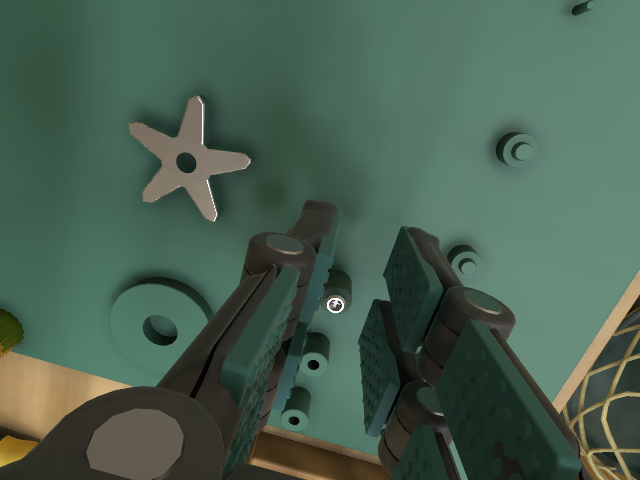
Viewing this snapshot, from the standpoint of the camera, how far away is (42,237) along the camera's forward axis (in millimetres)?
190

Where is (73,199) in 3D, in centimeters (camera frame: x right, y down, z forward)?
(-11.5, -1.9, 18.2)

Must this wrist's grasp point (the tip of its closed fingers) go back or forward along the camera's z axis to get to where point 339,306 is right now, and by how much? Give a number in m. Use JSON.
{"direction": "forward", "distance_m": 0.041}

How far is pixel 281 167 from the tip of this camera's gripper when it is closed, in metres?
0.071

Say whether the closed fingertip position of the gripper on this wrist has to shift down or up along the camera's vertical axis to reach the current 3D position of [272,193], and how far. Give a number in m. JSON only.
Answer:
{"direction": "up", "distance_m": 0.041}

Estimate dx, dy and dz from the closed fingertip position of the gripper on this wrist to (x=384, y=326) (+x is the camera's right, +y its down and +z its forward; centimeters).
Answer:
(1.1, 0.8, 0.1)

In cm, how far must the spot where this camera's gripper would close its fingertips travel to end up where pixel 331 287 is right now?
4.1

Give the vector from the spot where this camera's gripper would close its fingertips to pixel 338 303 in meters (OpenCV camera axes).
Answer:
(-0.002, 0.007, 0.042)

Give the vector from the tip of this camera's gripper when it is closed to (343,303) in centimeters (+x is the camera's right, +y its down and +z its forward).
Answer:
(0.0, 0.7, 3.9)

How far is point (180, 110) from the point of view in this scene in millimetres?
164

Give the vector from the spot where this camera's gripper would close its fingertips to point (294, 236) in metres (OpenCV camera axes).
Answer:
(-0.016, -0.021, -0.029)

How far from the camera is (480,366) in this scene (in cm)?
7.3

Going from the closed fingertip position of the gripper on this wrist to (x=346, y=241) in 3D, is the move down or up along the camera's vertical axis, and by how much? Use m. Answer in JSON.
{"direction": "up", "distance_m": 0.020}

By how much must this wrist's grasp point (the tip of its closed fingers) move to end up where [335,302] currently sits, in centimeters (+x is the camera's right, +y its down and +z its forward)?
(-0.3, 0.7, 4.2)

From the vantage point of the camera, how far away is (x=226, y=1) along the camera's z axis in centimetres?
14.8

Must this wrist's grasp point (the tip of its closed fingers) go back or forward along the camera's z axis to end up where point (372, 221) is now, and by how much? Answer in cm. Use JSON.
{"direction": "forward", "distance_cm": 4.7}

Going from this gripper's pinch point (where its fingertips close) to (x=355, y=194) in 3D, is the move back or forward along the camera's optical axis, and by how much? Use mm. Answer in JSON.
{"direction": "forward", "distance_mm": 43}
